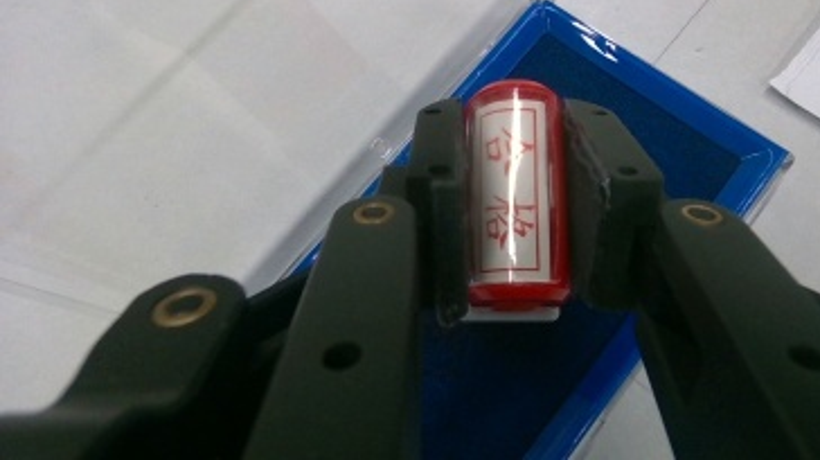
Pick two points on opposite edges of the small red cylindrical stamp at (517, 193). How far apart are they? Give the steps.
Real size ~ 4.9 cm
Edge pixels: (516, 82), (519, 309)
Apparent size = sqrt((519 - 516)**2 + (309 - 82)**2) = 227 px
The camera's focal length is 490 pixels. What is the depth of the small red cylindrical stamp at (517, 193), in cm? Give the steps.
Distance = focal length * real size / apparent size = 490 * 4.9 / 227 = 10.6 cm
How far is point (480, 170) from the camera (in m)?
0.105
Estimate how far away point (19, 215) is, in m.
0.161
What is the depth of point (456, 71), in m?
0.162
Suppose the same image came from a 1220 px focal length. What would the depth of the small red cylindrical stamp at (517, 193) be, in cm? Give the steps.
Distance = focal length * real size / apparent size = 1220 * 4.9 / 227 = 26.3 cm
